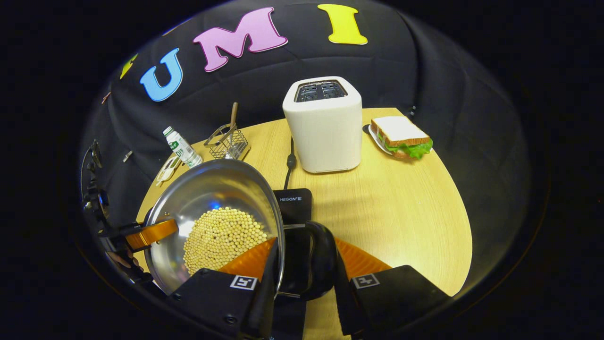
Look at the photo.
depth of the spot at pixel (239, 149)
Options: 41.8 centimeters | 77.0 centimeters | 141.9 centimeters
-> 41.8 centimeters
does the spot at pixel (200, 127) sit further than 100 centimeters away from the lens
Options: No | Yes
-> No
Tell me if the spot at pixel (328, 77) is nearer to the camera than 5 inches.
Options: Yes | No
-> No
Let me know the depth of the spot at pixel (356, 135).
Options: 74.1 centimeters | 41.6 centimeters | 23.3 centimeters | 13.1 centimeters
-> 23.3 centimeters
